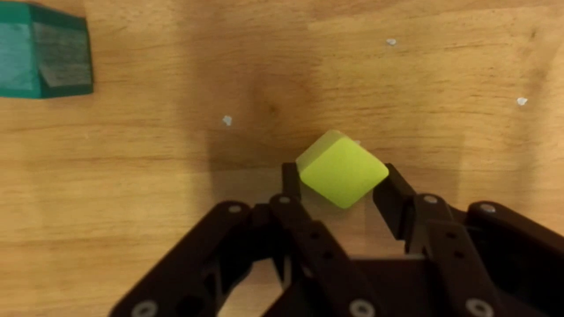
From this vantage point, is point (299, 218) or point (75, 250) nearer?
point (299, 218)

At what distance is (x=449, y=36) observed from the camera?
18.1cm

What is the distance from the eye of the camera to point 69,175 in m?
0.196

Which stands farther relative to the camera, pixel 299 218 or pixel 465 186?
pixel 465 186

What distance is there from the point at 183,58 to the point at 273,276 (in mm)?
148

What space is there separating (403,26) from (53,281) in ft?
0.889

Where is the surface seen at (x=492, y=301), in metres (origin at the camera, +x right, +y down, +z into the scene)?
(0.045, 0.030, 0.070)

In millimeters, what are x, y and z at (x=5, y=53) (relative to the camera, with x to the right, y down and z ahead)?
(-122, -47, 141)

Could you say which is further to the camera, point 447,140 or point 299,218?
point 447,140

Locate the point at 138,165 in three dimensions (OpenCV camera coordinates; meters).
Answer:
(-0.088, 0.003, 0.195)

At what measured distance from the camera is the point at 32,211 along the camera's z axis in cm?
20.2

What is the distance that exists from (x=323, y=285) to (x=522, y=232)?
2.95 inches

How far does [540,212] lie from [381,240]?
100 mm

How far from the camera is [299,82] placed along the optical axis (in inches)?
7.47

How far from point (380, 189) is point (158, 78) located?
0.139m

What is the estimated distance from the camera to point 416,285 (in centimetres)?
8.5

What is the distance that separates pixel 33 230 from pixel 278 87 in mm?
179

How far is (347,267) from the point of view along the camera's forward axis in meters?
0.080

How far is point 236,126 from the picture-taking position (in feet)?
0.627

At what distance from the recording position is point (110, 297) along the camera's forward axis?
0.215 meters

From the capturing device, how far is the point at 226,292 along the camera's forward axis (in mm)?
110
